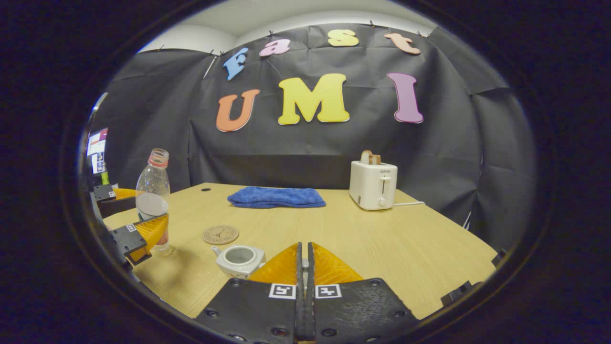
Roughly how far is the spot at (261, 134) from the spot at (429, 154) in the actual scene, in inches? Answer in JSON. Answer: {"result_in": 35.1}
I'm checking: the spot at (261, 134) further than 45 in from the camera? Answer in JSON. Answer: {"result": false}
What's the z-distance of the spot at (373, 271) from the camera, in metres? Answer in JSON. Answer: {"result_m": 0.216}
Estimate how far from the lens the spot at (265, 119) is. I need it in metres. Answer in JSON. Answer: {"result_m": 0.794}
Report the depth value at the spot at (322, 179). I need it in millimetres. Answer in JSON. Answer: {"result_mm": 810}
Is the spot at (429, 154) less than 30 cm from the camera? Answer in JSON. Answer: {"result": false}
